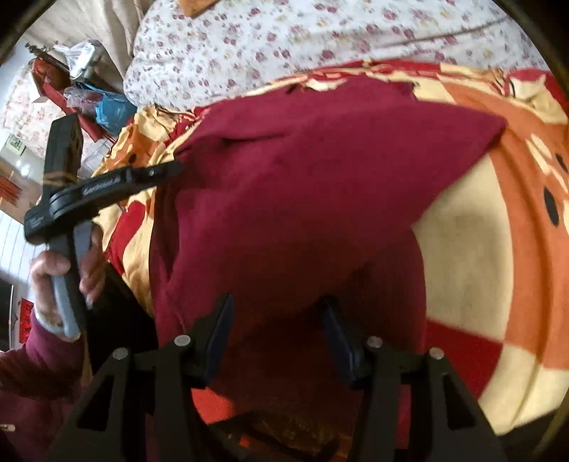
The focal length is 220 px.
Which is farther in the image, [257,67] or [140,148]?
[140,148]

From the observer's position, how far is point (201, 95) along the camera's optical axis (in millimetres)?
511

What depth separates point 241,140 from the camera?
245mm

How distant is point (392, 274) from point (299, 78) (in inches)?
16.74

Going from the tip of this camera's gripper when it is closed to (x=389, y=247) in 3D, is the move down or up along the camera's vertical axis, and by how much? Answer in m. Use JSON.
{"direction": "up", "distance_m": 0.034}

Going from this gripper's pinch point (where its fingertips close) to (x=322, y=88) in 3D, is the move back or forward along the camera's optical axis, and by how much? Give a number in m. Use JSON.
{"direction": "forward", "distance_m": 0.131}

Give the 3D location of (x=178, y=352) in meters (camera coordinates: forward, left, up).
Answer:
(0.066, 0.035, -0.039)

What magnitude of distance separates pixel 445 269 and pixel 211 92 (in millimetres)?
655

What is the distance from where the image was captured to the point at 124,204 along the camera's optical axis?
518mm

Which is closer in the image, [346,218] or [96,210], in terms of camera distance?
[346,218]

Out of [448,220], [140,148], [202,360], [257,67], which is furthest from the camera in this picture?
[140,148]

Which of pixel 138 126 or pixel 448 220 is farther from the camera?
pixel 138 126

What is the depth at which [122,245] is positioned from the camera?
0.353 m

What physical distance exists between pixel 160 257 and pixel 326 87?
32.4cm

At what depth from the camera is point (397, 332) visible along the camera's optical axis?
0.100 m

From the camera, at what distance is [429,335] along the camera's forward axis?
3.84 inches

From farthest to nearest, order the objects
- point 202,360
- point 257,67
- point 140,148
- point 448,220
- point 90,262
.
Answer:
1. point 140,148
2. point 257,67
3. point 90,262
4. point 448,220
5. point 202,360

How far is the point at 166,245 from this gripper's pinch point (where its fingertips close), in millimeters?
161

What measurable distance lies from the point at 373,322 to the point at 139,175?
0.222 m

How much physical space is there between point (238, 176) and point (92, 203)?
148mm

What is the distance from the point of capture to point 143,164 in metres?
0.529

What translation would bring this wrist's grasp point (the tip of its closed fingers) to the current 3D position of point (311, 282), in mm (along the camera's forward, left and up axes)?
(3, -21, 12)

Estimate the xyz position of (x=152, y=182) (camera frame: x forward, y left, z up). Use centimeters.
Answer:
(18.9, 12.4, 6.1)

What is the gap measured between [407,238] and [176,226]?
0.224m

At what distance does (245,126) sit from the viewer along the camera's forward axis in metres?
0.249

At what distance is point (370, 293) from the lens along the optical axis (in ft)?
0.382

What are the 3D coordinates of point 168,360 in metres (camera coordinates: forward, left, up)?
(0.061, 0.037, -0.041)
